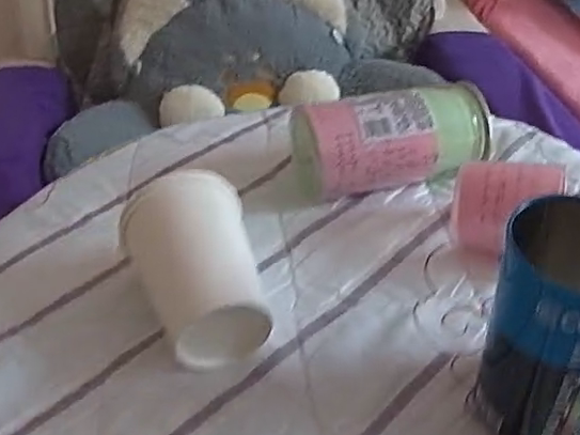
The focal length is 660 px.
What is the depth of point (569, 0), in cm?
103.5
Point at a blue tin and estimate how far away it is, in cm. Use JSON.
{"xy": [560, 328], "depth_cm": 23.7}
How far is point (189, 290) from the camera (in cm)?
33.1
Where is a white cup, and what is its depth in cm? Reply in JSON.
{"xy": [198, 274], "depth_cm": 33.5}
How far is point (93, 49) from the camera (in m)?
1.07
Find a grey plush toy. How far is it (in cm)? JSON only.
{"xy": [228, 50], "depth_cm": 95.9}
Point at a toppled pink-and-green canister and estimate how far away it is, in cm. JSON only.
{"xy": [389, 140], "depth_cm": 42.1}
